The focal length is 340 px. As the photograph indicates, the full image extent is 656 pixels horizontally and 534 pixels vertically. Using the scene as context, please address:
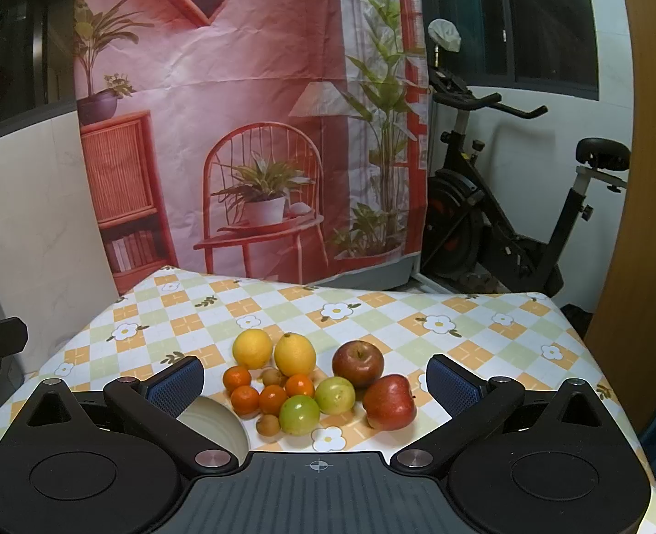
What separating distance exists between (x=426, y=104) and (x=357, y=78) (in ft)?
1.129

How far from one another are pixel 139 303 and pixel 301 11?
0.963m

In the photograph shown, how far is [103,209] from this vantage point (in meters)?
0.799

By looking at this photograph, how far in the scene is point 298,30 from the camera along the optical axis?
2.916ft

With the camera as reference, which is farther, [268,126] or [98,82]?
[268,126]

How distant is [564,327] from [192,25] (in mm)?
1142

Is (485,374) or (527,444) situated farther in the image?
(485,374)

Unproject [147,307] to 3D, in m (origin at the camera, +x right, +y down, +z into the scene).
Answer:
(-0.358, 0.079, 0.613)

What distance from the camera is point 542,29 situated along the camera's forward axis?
1.058m

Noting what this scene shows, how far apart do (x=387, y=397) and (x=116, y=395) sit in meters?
0.315

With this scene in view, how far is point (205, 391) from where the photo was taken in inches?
16.55

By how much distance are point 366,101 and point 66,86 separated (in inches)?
44.12

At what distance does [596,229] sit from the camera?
107.3cm

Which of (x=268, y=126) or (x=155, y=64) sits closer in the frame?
(x=155, y=64)

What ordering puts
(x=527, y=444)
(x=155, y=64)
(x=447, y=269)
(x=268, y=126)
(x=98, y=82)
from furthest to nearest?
(x=447, y=269) → (x=268, y=126) → (x=155, y=64) → (x=98, y=82) → (x=527, y=444)

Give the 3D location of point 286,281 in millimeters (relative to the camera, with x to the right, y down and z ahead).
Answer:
(-146, 49, 1206)

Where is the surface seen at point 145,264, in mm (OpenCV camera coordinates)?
(-540, -12, 916)

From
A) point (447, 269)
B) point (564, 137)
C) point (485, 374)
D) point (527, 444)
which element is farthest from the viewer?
point (447, 269)

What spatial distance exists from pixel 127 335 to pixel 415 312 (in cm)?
51.1

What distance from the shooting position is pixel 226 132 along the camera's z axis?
3.002 ft

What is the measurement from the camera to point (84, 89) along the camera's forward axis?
0.653 m

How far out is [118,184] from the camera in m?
0.799

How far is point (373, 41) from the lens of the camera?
3.368ft
